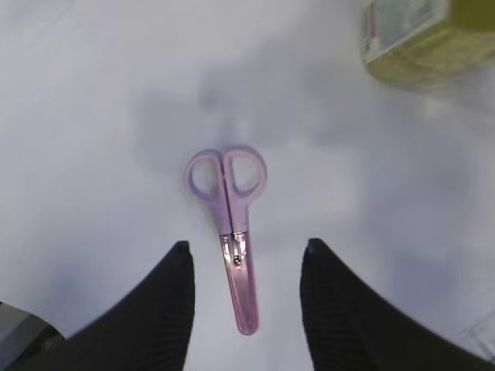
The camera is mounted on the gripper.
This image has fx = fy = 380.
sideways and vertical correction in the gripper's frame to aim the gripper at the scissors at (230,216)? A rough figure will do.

1 centimeter left; 6 centimeters down.

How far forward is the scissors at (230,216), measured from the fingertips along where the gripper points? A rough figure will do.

12 centimeters forward.

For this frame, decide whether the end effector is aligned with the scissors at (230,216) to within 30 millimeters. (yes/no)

no

